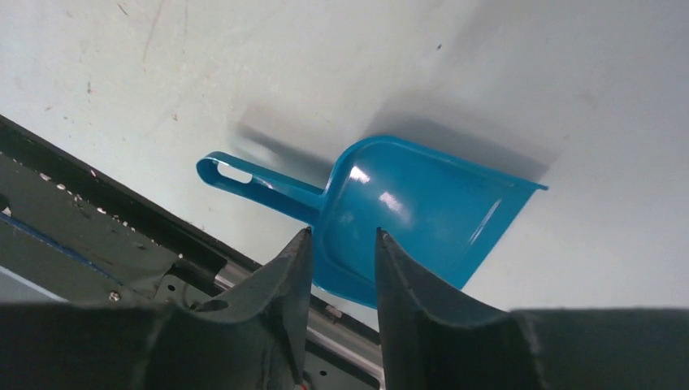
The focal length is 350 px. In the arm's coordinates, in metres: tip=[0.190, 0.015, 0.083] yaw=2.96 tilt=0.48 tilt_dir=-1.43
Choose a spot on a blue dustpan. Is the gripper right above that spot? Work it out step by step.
Blue dustpan: pixel (446, 203)
Spot straight below the gripper: (364, 172)
Gap right in the picture ≈ 0.051 m
Gap up in the picture ≈ -0.017 m
Picture right, in the arm's axes = (cos(yaw), sin(yaw)) = (cos(2.96), sin(2.96)) = (-0.984, 0.181)
Picture up, in the arm's axes = (-sin(yaw), cos(yaw)) = (-0.181, -0.984)
Move = gap right × picture right + gap up × picture up = 0.051 × (-0.984, 0.181) + (-0.017) × (-0.181, -0.984) = (-0.047, 0.026) m
New position = tip + move = (0.190, 0.015) + (-0.047, 0.026) = (0.143, 0.041) m
Length of the move = √((-0.047)² + 0.026²) = 0.054 m
Lined up (within 0.02 m)? 0.054 ≥ 0.02, so no
